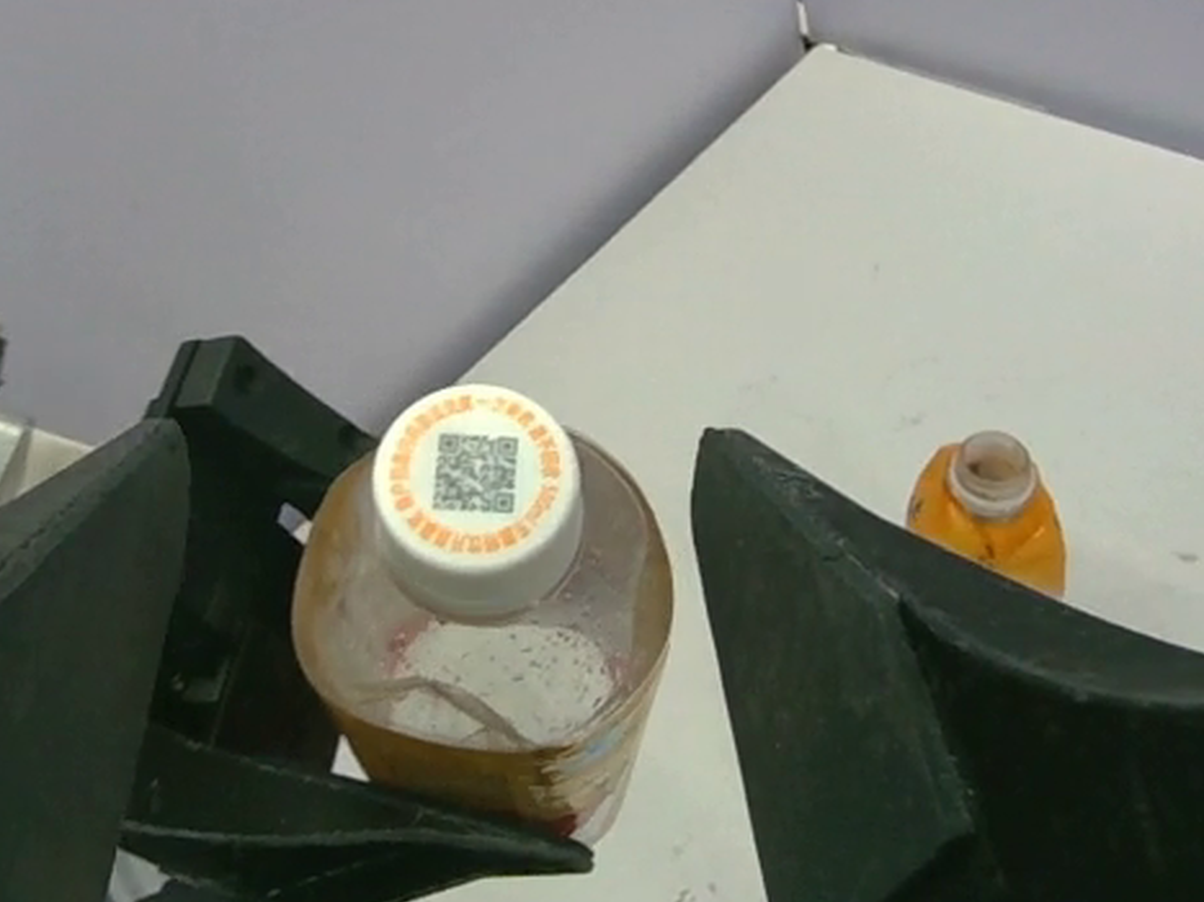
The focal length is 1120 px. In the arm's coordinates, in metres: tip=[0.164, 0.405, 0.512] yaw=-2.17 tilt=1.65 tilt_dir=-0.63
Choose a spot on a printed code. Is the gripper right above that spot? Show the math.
Printed code: pixel (478, 457)
Spot straight below the gripper: (459, 477)
Gap right in the image ≈ 0.003 m
Gap up in the image ≈ 0.003 m
Image right, in the arm's axes = (cos(yaw), sin(yaw)) = (cos(-2.17), sin(-2.17)) = (-0.564, -0.826)
Image up, in the arm's axes = (-sin(yaw), cos(yaw)) = (0.826, -0.564)
Move = gap right · image right + gap up · image up = 0.003 · (-0.564, -0.826) + 0.003 · (0.826, -0.564) = (0.001, -0.004) m
Target = tip + move = (0.164, 0.405) + (0.001, -0.004) = (0.165, 0.401) m
Distance to move = √(0.001² + (-0.004)²) = 0.004 m
Lined up (within 0.02 m)? 0.004 < 0.02, so yes
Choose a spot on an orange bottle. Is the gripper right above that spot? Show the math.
Orange bottle: pixel (978, 508)
Spot straight below the gripper: (459, 477)
Gap right in the image ≈ 0.111 m
Gap up in the image ≈ 0.160 m (measured in the arm's xy plane; from this camera angle, the point appears below the landing spot)
Image right, in the arm's axes = (cos(yaw), sin(yaw)) = (cos(-2.17), sin(-2.17)) = (-0.564, -0.826)
Image up, in the arm's axes = (-sin(yaw), cos(yaw)) = (0.826, -0.564)
Move = gap right · image right + gap up · image up = 0.111 · (-0.564, -0.826) + 0.160 · (0.826, -0.564) = (0.070, -0.182) m
Target = tip + move = (0.164, 0.405) + (0.070, -0.182) = (0.234, 0.223) m
Distance to move = √(0.070² + (-0.182)²) = 0.195 m
Lined up (within 0.02 m)? 0.195 ≥ 0.02, so no
